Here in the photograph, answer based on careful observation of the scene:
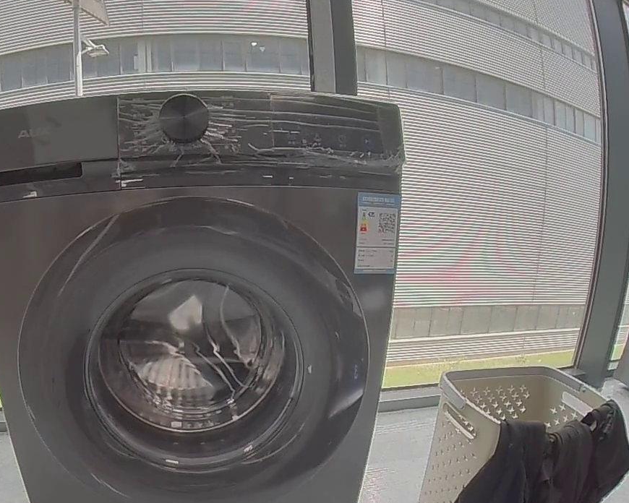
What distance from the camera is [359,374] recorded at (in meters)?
0.496

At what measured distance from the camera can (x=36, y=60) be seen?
2.822 feet

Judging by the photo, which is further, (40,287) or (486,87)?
(486,87)

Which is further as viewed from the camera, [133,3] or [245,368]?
[133,3]

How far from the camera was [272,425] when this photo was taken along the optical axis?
502 millimetres

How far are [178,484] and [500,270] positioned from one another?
56.03 inches

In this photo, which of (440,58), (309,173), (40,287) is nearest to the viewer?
(40,287)

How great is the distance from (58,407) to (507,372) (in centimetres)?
97.1

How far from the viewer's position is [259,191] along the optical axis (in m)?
0.463

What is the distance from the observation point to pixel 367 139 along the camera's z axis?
1.657 ft

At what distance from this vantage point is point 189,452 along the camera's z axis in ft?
1.576

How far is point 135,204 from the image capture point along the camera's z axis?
41.1cm

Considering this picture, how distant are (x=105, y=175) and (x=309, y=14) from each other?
974 mm

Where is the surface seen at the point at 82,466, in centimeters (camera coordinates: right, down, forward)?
(-30.6, 29.1, 38.5)

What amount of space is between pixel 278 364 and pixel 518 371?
2.307 ft

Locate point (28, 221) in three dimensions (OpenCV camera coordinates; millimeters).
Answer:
(-333, -53, 368)

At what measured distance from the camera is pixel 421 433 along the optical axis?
3.839 feet

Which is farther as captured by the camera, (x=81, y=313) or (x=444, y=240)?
(x=444, y=240)

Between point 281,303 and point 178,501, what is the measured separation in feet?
1.085

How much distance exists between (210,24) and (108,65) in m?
0.316

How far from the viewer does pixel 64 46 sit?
2.908ft

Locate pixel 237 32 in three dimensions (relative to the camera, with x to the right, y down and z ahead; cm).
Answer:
(-18.5, -65.4, 105.7)

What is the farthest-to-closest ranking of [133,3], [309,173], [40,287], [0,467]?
[133,3] > [0,467] > [309,173] > [40,287]
